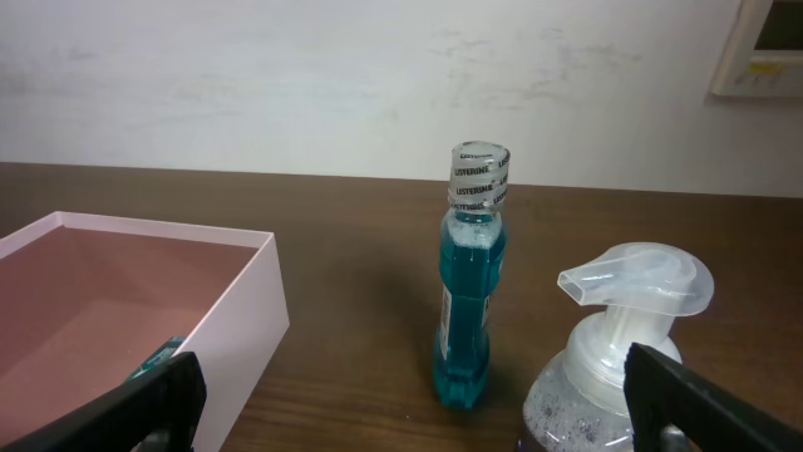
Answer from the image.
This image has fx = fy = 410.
**Question:** If they were matching objects, which would take up fewer pixels in this wrist-camera shot, the small bottle at [645, 278] or the blue mouthwash bottle at [472, 226]?
**Answer:** The blue mouthwash bottle

**Question:** After a 90-degree clockwise rotation of the image, is the small bottle at [645, 278] positioned below or above the blue mouthwash bottle at [472, 226]?
**Answer:** Below

**Question:** If a sheet slid horizontally across the camera's lens and covered the small bottle at [645, 278] before the blue mouthwash bottle at [472, 226], which side did it come in from, left or right?
**Answer:** Right

